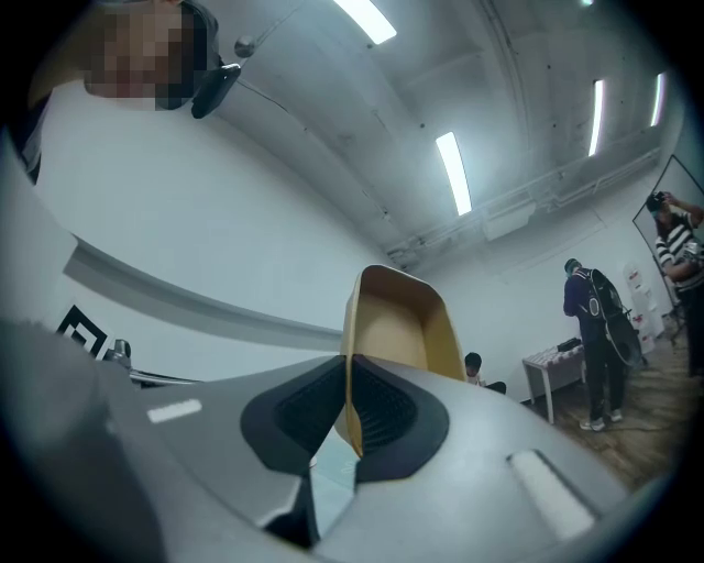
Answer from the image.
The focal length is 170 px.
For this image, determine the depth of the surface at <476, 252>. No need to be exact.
It's roughly 2.6 meters from the lens.
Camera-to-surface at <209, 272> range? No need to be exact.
0.7 meters or so.
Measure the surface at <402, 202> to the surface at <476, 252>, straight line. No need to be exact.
Approximately 1.7 meters.
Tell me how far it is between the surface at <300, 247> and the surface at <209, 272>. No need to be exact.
That's roughly 0.7 meters.
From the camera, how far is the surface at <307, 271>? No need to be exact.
Maybe 1.3 meters.
